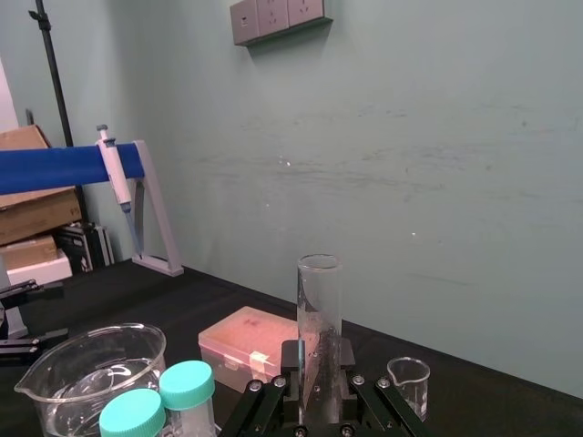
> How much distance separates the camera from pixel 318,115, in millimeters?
804 millimeters
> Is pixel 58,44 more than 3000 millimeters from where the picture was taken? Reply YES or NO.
NO
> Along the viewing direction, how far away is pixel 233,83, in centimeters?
94.6 centimeters
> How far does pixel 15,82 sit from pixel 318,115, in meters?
2.203 meters
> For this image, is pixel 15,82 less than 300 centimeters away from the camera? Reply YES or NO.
YES
